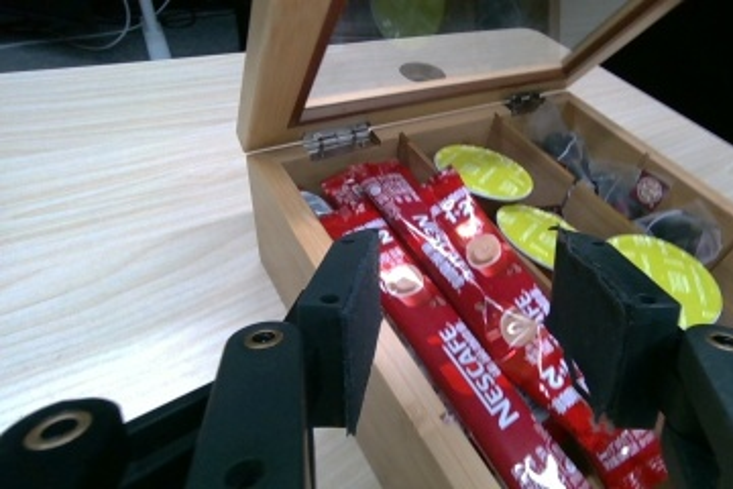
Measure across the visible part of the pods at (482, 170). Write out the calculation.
Actual size ≈ 5.4 cm
Opposite edges: (438, 148), (529, 194)
Apparent size = √((529 − 438)² + (194 − 148)²) = 102 px
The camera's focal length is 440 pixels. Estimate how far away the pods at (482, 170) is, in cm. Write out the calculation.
Depth = focal length × actual size ÷ apparent size = 440 × 5.4 ÷ 102 = 23.3 cm
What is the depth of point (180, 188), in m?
0.287
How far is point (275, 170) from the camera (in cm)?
20.2
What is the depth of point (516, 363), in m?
0.156
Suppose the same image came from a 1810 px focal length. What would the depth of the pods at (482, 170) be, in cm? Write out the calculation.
Depth = focal length × actual size ÷ apparent size = 1810 × 5.4 ÷ 102 = 95.8 cm
